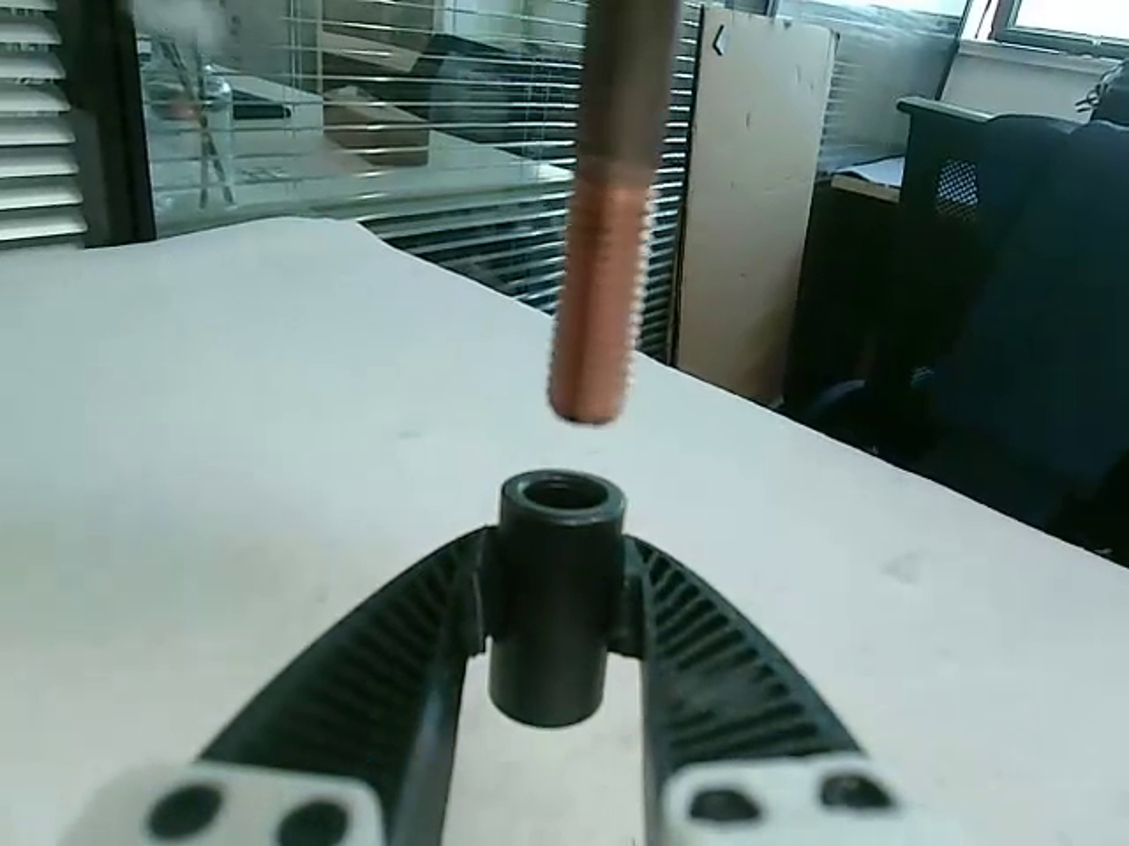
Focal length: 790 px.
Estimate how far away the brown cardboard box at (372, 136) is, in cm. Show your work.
Physical size ≈ 5.7 cm
Opposite edges: (363, 157), (387, 106)
Size in pixels = √((387 - 363)² + (157 - 106)²) = 56 px
Depth = focal length × physical size / size in pixels = 790 × 5.7 / 56 = 80.4 cm
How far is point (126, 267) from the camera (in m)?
0.554
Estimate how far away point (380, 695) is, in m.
0.091
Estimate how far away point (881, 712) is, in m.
0.291
